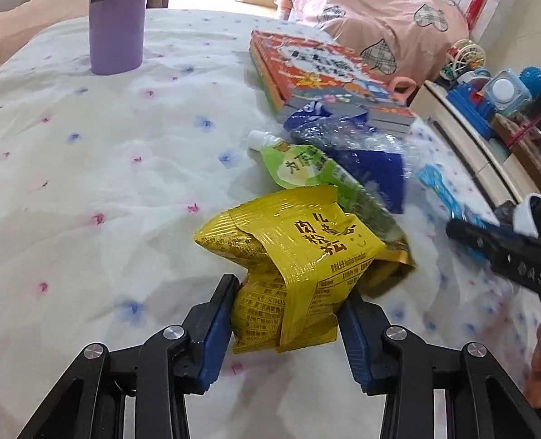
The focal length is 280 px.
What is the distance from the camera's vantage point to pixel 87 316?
111 millimetres

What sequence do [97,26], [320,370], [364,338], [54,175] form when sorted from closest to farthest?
[364,338] → [320,370] → [54,175] → [97,26]

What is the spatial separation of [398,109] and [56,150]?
326mm

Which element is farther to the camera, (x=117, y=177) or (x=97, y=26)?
(x=97, y=26)

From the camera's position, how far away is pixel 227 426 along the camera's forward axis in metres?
0.099

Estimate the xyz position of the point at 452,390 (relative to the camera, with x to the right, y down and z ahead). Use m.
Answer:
(0.054, 0.053, 0.060)

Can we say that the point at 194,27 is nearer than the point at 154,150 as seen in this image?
No

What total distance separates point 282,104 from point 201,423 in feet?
0.751

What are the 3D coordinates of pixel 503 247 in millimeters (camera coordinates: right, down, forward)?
(139, 18, 124)

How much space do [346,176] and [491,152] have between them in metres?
1.071

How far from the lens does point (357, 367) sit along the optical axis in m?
0.076

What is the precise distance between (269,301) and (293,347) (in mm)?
26

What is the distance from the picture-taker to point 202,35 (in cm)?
32.9

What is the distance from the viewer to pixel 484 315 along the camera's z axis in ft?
0.535

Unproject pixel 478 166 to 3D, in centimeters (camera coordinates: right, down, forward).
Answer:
(82.3, -20.3, 87.2)

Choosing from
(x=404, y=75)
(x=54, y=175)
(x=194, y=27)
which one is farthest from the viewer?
(x=404, y=75)

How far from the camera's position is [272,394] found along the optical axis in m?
0.113

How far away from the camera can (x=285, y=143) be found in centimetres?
18.5

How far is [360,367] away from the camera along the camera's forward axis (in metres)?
0.073

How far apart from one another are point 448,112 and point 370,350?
1316mm

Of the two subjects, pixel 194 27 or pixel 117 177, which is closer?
pixel 117 177

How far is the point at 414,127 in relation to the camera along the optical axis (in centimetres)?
30.2

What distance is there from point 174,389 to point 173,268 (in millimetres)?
85
